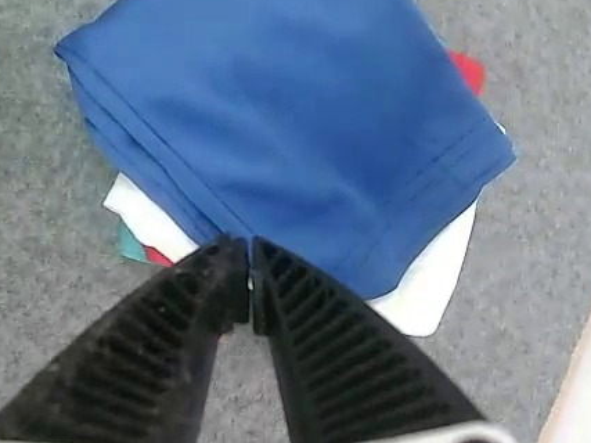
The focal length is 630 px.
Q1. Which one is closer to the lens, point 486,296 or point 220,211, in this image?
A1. point 220,211

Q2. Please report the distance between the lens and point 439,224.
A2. 28.8 centimeters

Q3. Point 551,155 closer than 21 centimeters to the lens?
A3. nope

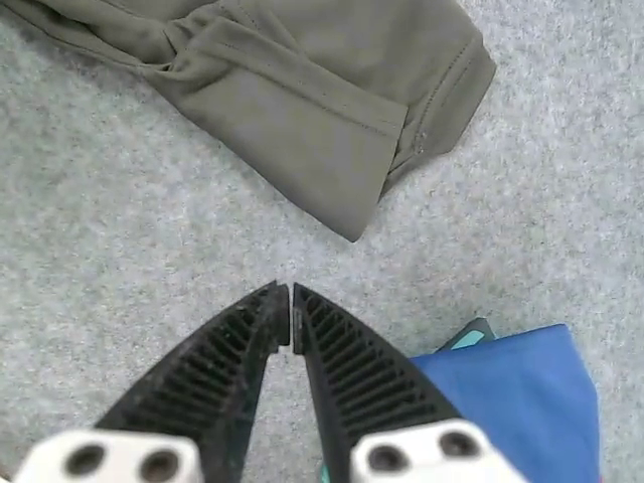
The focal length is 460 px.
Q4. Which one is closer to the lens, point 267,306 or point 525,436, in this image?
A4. point 267,306

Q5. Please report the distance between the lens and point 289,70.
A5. 24.2 centimeters

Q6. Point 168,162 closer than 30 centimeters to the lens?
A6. yep

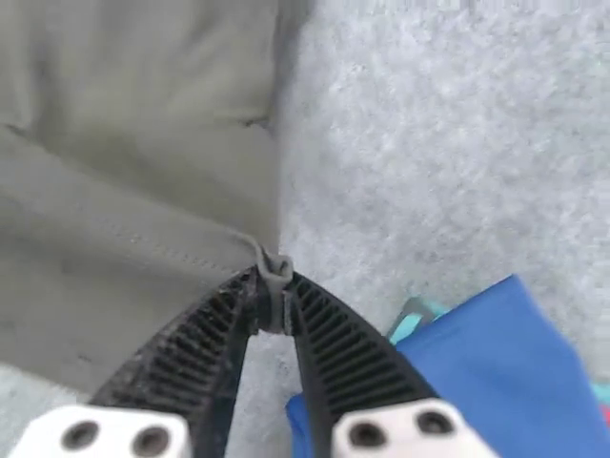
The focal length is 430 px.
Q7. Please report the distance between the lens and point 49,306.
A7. 20.1 centimeters

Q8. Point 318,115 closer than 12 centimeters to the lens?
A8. nope

